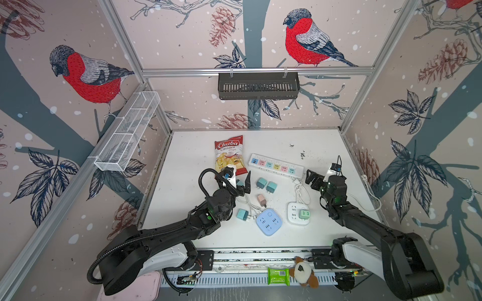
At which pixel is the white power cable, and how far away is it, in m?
(364, 176), 1.020 m
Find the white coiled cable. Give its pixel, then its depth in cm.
(254, 209), 85.8 cm
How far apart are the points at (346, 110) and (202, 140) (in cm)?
94.1
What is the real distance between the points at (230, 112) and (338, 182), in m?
0.76
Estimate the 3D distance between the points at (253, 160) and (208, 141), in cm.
33.1
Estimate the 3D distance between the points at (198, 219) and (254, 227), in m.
0.34
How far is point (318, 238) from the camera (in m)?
0.82
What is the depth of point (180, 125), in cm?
125.6
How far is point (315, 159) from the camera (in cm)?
108.0
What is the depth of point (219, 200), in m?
0.57
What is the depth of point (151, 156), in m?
1.17
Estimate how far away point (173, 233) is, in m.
0.50
